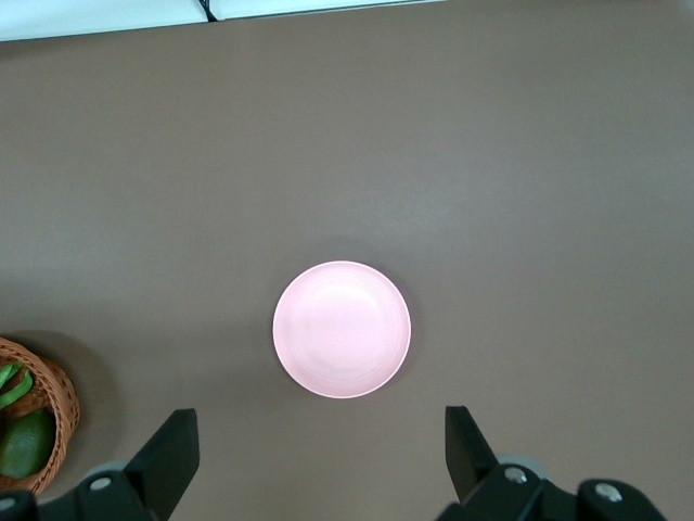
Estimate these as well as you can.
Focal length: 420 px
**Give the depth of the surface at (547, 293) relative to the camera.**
61.7 centimetres

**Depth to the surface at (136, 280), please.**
62.5 centimetres

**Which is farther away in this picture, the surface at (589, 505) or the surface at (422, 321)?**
the surface at (422, 321)

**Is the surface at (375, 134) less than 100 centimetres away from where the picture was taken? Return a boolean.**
true

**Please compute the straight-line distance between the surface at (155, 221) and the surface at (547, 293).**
59.1 centimetres

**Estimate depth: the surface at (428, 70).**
61.6 centimetres

